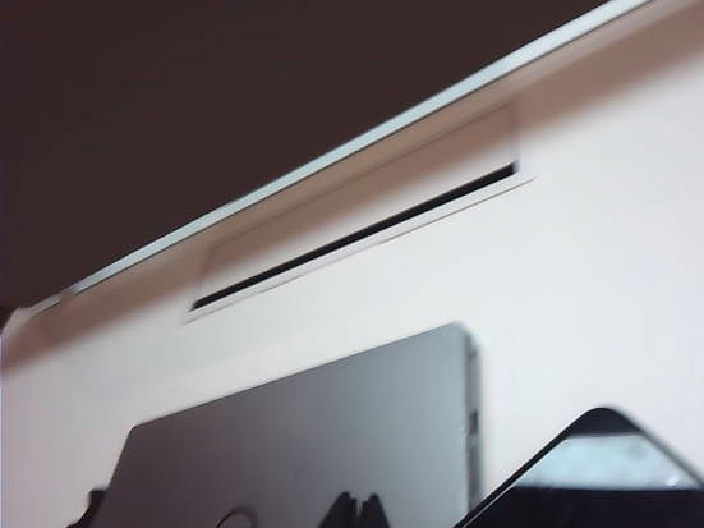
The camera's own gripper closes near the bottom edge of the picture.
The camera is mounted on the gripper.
**need to line the fingers up with the silver laptop at (225, 483), which way, left or right?**
Left

**Lateral offset, tool tip to the phone at (606, 518)?**
3.4 inches to the right

**Estimate depth: the phone at (606, 518).**
9.6 inches

